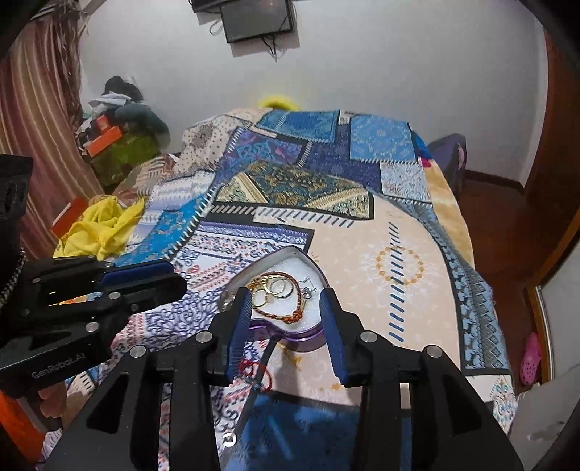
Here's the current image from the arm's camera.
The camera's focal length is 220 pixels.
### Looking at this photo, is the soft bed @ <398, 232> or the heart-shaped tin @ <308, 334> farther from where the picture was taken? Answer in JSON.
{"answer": "soft bed"}

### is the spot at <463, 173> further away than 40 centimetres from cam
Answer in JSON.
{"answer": true}

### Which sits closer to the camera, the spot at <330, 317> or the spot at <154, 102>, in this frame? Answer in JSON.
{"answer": "spot at <330, 317>"}

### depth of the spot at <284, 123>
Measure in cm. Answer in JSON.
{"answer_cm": 67.3}

